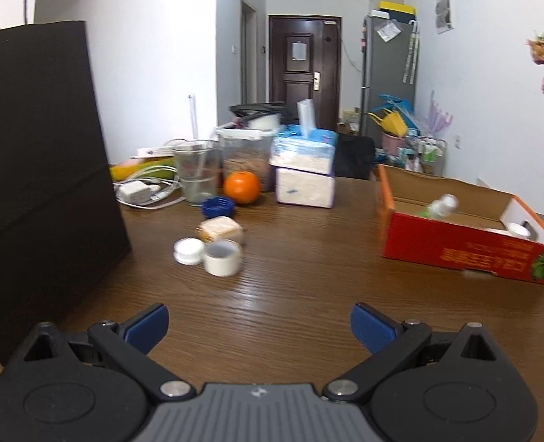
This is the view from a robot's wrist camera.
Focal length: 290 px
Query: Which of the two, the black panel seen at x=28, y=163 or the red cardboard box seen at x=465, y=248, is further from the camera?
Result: The red cardboard box
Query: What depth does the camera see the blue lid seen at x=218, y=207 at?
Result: 48.6 cm
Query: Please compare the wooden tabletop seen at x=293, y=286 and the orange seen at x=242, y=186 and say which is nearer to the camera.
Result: The wooden tabletop
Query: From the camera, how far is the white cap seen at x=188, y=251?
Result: 35.6 cm
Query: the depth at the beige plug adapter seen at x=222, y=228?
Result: 37.5 cm
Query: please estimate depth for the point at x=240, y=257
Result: 35.1 cm
